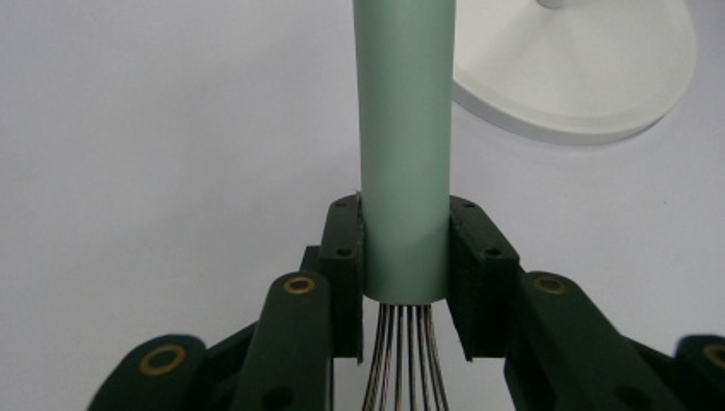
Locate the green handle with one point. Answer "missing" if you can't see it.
(404, 154)

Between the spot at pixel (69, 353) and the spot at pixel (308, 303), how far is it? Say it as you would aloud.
Fifteen centimetres

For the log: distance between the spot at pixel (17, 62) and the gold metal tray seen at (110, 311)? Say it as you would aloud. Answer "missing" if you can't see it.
missing

